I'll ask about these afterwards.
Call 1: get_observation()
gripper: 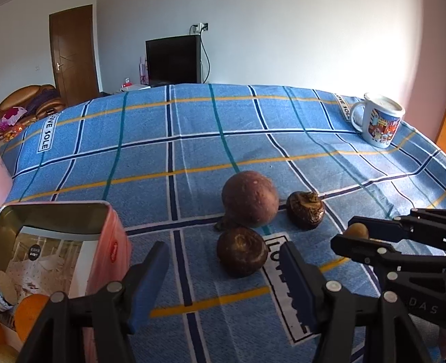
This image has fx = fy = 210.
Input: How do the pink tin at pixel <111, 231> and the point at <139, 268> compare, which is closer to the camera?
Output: The point at <139, 268>
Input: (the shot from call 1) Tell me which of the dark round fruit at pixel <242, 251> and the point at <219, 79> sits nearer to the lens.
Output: The dark round fruit at pixel <242, 251>
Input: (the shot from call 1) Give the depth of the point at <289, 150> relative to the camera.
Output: 29.4cm
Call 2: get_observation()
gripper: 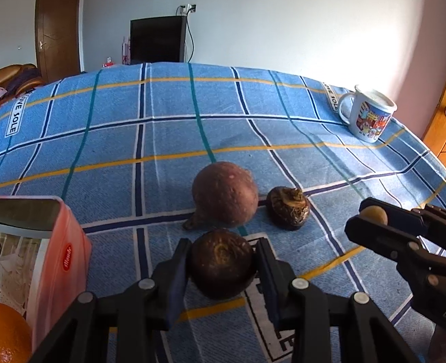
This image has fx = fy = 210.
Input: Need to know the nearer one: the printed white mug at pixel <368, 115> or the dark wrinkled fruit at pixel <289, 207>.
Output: The dark wrinkled fruit
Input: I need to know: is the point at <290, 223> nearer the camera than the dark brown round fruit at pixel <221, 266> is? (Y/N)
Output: N
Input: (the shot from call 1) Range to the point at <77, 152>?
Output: 26.7cm
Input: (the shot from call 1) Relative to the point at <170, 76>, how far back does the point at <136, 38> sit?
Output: 36.4cm
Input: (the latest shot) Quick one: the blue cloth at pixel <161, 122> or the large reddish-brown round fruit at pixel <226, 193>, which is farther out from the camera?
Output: The blue cloth
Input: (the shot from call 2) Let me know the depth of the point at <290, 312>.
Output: 6.4cm
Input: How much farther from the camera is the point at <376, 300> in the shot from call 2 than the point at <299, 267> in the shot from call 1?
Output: 3.2cm
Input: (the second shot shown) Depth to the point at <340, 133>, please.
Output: 34.5cm
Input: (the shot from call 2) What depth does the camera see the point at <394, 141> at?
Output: 33.5cm
